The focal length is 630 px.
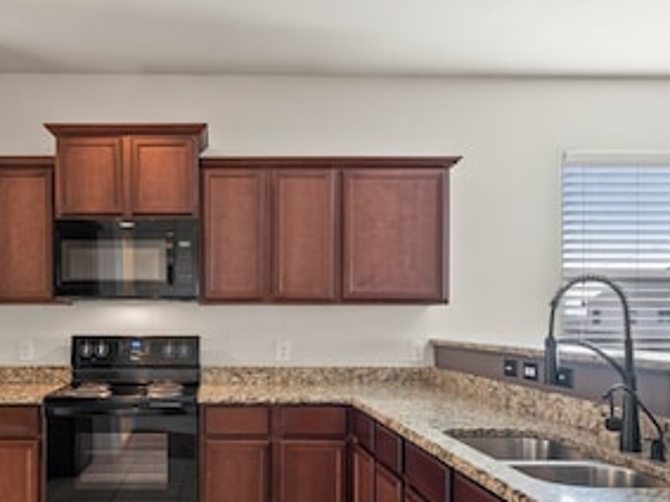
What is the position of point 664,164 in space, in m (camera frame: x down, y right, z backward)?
(-0.51, 2.02, -4.64)

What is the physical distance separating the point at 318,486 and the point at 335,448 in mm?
221

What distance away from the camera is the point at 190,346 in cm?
377

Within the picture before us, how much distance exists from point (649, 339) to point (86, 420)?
3.58m

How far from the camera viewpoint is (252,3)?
3.20 metres

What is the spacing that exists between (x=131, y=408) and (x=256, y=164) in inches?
61.4

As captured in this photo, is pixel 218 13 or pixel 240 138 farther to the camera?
pixel 240 138

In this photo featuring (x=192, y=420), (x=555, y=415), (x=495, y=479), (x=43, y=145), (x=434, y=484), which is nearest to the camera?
(x=495, y=479)

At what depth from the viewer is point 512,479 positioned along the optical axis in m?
1.71

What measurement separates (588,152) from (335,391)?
89.5 inches

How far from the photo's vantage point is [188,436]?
3140 mm

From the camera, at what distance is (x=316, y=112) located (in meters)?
4.20

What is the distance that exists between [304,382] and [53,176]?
194cm

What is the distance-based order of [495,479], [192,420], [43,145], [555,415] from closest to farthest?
[495,479], [555,415], [192,420], [43,145]

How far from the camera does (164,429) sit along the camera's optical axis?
311 cm

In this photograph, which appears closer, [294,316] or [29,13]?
[29,13]

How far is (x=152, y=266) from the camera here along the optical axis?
3.50 meters

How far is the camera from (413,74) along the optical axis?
430 centimetres

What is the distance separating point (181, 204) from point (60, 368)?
130cm

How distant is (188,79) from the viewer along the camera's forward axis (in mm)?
4024

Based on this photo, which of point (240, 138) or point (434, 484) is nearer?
point (434, 484)

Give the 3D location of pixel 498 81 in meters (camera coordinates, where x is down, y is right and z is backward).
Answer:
(-1.04, 0.97, -4.45)

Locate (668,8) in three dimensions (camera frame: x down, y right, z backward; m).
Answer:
(-1.16, 1.58, -3.68)
